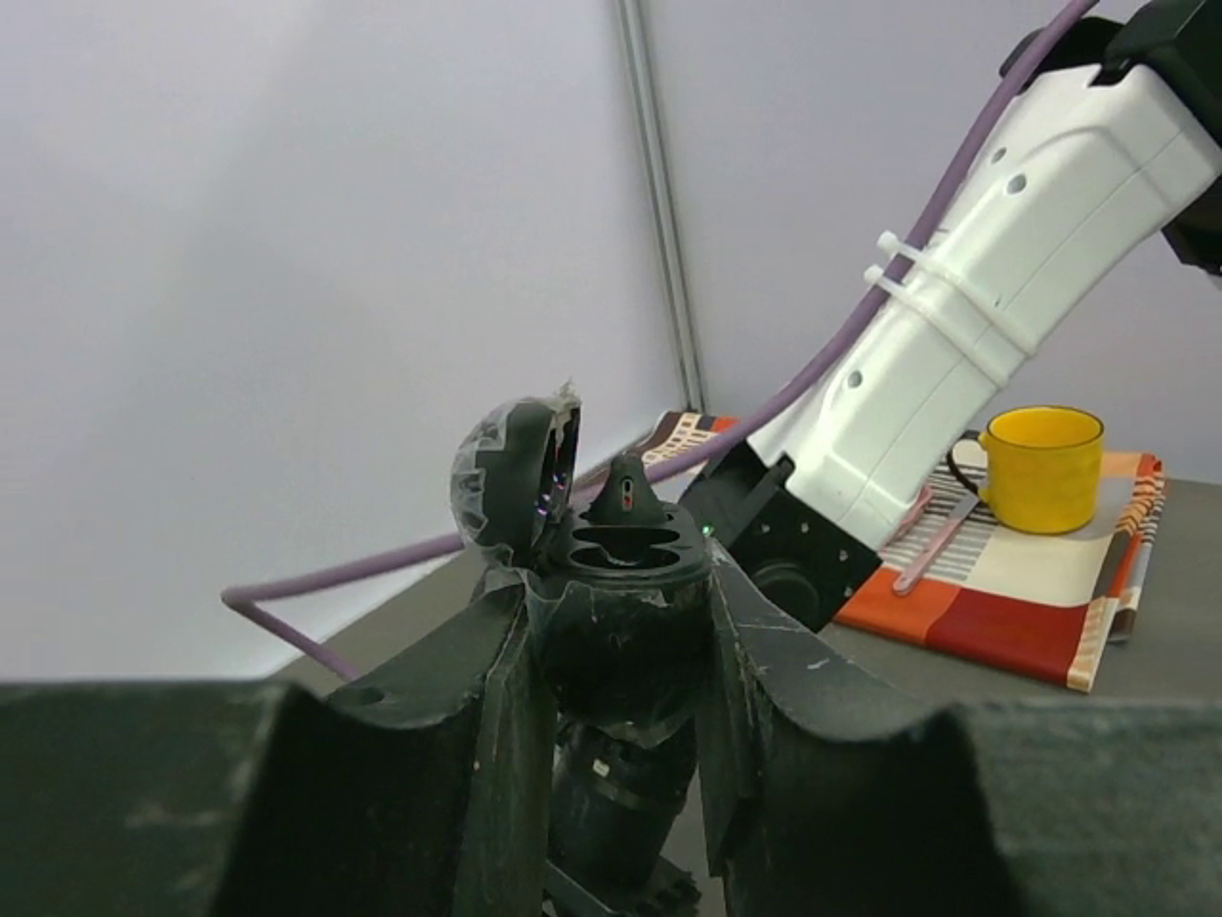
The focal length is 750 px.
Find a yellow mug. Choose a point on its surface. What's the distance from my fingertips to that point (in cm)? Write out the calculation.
Where the fingertips would meet: pixel (625, 556), depth ≈ 14.9 cm
Yellow mug: pixel (1045, 449), depth ≈ 60.3 cm
Forward = object depth − fingertip depth = 60.3 − 14.9 = 45.4 cm
Right of the fingertips ≈ 34.5 cm
Down from the fingertips ≈ -2.7 cm
Total distance = √(forward² + right² + down²) = √(45.4² + 34.5² + (-2.7)²) = 57.1 cm
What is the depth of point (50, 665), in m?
0.58
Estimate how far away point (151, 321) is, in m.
0.60
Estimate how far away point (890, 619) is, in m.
0.57
